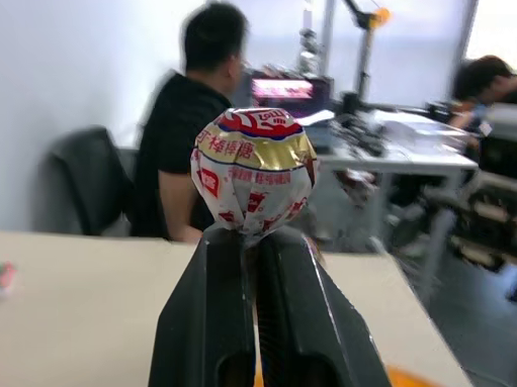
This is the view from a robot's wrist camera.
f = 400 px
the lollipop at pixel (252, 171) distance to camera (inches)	3.1
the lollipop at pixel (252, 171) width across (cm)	2.6
